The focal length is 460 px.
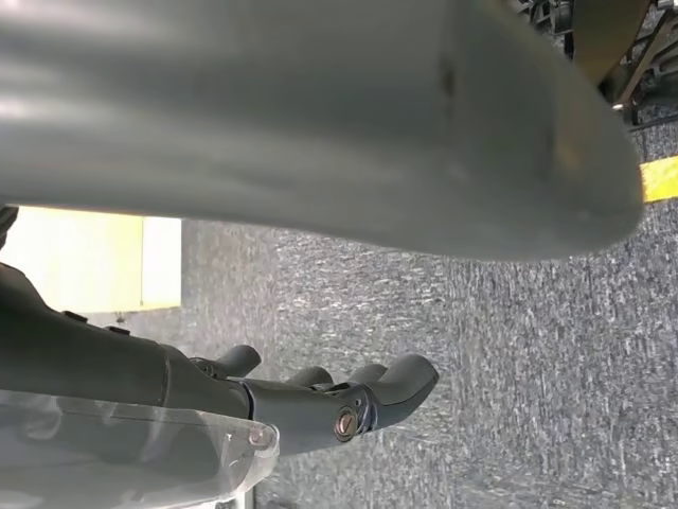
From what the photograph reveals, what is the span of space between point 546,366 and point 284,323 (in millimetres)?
716

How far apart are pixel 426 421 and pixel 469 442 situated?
0.093 metres

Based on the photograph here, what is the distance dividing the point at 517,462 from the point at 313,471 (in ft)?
1.870

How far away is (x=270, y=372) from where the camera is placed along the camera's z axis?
127.7 cm

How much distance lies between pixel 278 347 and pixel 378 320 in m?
0.411

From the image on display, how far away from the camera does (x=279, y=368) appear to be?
1.239 metres

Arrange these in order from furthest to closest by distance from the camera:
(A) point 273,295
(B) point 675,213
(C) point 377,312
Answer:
(A) point 273,295 → (C) point 377,312 → (B) point 675,213

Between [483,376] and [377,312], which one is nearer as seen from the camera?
[483,376]

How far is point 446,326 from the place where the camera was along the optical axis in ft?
2.668

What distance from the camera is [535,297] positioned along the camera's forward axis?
27.29 inches

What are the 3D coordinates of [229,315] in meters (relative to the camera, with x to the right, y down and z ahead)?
(-0.369, 0.205, 1.507)

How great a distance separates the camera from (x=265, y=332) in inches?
51.67

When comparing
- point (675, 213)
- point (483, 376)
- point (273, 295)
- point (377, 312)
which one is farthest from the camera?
point (273, 295)

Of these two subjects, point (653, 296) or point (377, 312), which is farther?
point (377, 312)

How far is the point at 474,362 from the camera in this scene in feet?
2.512

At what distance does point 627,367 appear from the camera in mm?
593

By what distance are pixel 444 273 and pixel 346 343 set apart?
0.309m

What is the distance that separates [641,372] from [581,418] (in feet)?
0.329

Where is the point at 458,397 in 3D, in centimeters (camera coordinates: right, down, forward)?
(20.0, 24.2, 78.6)

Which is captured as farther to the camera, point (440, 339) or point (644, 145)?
point (440, 339)

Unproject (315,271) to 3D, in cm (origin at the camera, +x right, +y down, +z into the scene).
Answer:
(-6.1, 4.4, 113.6)

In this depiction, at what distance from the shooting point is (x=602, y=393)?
61.2cm

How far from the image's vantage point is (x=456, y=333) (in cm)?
79.6
